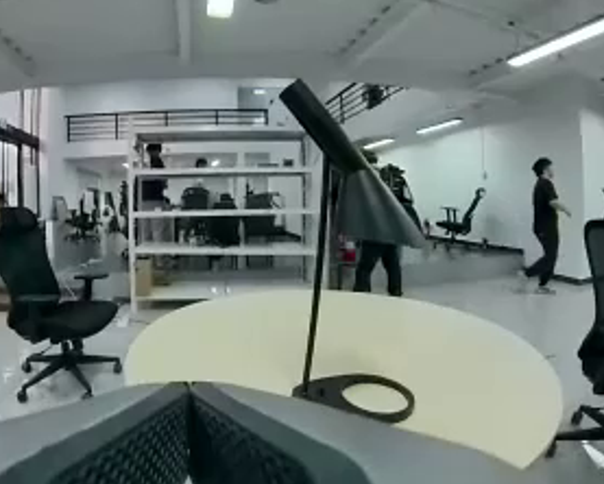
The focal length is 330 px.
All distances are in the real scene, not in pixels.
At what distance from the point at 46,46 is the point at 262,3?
2546 mm

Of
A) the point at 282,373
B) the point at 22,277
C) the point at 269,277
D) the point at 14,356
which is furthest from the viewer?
the point at 269,277

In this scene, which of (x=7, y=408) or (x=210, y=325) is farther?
(x=7, y=408)

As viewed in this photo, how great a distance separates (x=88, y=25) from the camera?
2359mm

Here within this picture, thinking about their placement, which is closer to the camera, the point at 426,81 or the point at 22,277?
the point at 22,277

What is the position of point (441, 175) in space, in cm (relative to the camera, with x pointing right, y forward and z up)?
(248.6, 593.9, 112.0)

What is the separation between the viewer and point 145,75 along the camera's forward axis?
10.878 ft

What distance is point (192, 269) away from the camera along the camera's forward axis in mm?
4081

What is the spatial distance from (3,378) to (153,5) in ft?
10.894

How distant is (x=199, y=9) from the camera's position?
2.557 metres

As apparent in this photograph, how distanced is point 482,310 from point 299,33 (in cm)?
363.0

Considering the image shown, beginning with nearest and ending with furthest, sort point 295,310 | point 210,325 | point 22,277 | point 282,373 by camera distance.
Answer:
point 282,373
point 210,325
point 295,310
point 22,277

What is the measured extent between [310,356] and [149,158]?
10.992 ft

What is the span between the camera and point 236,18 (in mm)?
2824

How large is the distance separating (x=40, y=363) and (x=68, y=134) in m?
4.255

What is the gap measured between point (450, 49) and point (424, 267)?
112.45 inches

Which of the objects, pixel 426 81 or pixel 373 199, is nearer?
pixel 373 199

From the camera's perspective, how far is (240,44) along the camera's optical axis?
3.417 meters

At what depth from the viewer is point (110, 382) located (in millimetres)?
1766

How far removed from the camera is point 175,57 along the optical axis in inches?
132.22

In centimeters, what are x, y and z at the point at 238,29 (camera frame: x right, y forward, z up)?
(-54.0, 304.7, 221.9)

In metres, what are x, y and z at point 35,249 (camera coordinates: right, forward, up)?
(-1.637, 1.630, -0.074)

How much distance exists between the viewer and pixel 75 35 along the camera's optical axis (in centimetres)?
247.4
